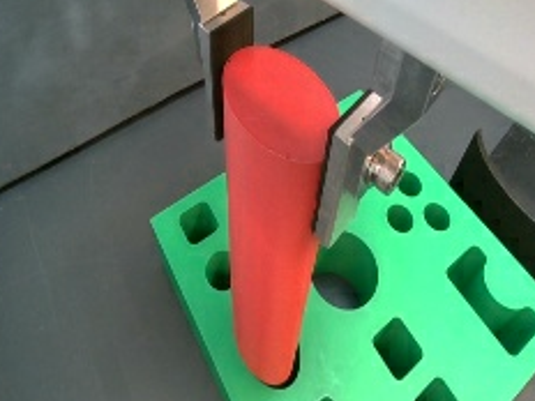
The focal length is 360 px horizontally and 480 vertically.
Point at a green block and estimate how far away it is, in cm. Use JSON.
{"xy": [462, 369], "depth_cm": 24.1}
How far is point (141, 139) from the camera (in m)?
0.394
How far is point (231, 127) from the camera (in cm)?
13.0
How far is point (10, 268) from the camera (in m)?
0.325
